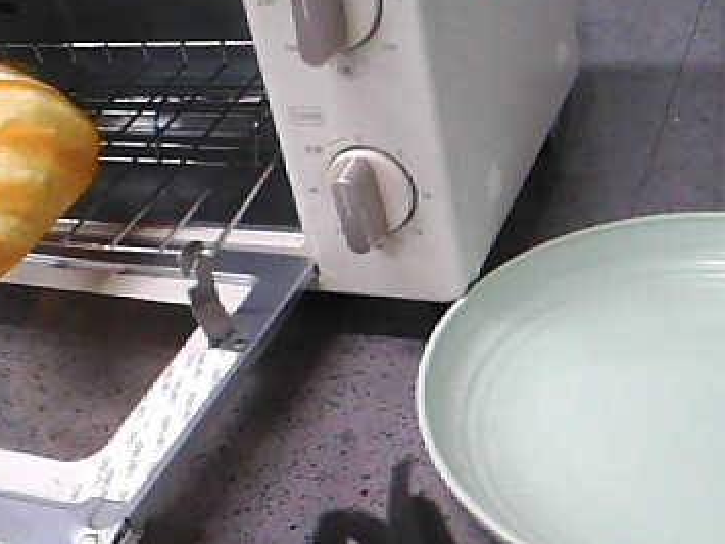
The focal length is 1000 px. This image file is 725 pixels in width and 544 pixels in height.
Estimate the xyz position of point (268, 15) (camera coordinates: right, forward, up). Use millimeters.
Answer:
(-32, 346, 87)

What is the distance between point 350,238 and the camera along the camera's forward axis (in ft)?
1.204

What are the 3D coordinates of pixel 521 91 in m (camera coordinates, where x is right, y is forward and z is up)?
(0.068, 0.434, 0.077)

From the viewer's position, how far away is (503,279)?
0.401 meters

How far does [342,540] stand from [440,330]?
0.276 m

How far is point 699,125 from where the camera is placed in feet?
1.738

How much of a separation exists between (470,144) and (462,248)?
39 mm

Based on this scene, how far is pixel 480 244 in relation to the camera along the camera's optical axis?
1.308 ft

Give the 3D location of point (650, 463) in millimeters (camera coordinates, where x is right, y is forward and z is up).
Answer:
(97, 337, -64)

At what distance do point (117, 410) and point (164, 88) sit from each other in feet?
0.815

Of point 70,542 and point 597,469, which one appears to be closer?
point 70,542

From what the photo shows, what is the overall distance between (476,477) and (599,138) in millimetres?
261

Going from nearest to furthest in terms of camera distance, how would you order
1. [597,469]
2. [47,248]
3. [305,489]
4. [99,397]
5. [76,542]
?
[76,542] → [597,469] → [305,489] → [99,397] → [47,248]

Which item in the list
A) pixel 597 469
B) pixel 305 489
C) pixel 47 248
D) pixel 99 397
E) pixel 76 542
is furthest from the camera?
pixel 47 248

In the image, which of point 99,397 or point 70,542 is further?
point 99,397

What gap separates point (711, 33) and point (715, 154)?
149 millimetres

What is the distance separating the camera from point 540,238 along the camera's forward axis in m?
0.468

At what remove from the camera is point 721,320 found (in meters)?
0.389

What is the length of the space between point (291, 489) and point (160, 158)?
24.6 centimetres

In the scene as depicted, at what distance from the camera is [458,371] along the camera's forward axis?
0.376 m

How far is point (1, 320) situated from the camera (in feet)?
1.603

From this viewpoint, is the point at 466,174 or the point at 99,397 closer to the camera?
the point at 466,174

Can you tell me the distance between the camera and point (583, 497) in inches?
12.96
